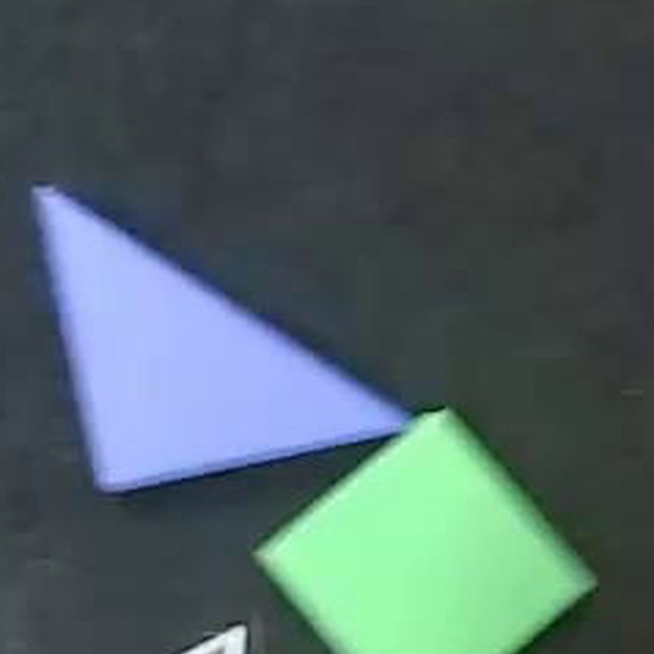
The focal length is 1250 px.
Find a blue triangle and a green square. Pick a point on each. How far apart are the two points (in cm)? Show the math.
Blue triangle: pixel (190, 366), depth ≈ 19.2 cm
Green square: pixel (430, 567), depth ≈ 19.0 cm
Offset across the image ≈ 4.8 cm
Depth offset = 19.2 − 19.0 = 0.2 cm
Total distance = √(offset across the image² + depth offset²) = √(4.8² + 0.2²) = 4.8 cm
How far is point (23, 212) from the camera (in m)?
0.193
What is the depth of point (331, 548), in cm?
19.0
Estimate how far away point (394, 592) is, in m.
0.190
